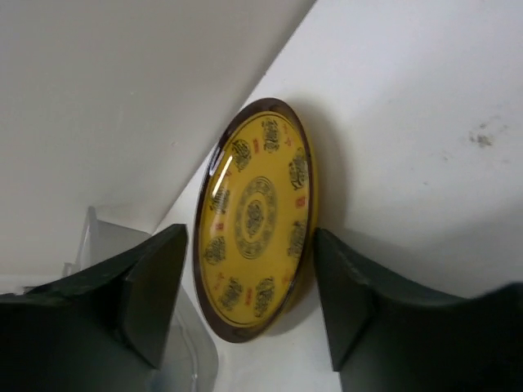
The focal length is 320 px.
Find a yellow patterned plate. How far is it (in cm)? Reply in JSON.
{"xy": [255, 224], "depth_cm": 21.0}
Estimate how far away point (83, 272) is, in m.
0.090
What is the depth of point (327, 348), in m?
0.143
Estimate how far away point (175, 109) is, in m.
0.282
